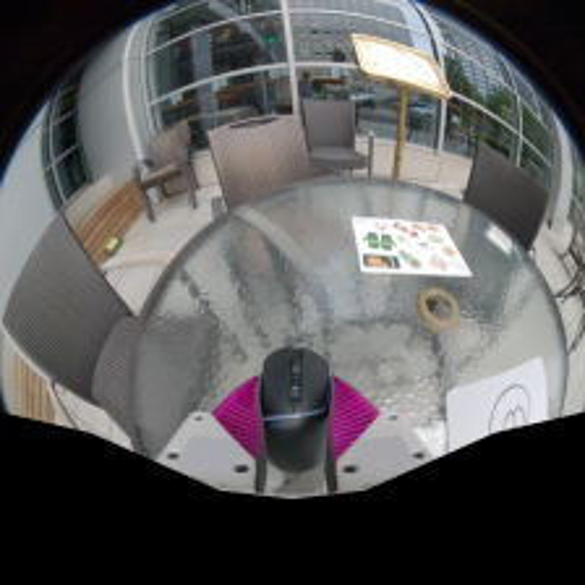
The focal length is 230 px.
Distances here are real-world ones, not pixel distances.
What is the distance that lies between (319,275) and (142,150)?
2875 mm

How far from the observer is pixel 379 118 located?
2.016 metres

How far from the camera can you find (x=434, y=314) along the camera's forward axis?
27.6cm

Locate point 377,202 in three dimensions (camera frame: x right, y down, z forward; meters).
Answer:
(0.194, -0.206, 0.473)

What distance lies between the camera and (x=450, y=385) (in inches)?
8.26

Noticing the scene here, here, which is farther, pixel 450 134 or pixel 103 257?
pixel 450 134

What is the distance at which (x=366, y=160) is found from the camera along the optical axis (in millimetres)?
1633

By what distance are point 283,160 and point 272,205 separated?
73.1cm

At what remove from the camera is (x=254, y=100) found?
199.0 centimetres

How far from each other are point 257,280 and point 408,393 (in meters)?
0.262

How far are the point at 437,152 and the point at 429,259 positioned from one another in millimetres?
2851

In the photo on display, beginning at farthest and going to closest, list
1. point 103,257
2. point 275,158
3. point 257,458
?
point 103,257, point 275,158, point 257,458

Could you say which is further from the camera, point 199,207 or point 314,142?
point 199,207

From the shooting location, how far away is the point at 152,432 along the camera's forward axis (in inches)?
7.97

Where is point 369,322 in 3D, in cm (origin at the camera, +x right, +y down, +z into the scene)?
(9.8, 3.9, 28.1)

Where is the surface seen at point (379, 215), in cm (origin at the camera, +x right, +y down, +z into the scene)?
(18.2, -16.0, 43.7)

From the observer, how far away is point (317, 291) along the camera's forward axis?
0.322 m

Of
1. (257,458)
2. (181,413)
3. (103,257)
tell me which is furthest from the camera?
(103,257)

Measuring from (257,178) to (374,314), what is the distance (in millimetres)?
1007

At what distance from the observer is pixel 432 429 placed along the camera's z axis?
7.14 inches

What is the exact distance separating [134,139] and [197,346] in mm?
2831

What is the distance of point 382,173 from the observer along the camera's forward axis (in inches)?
93.79
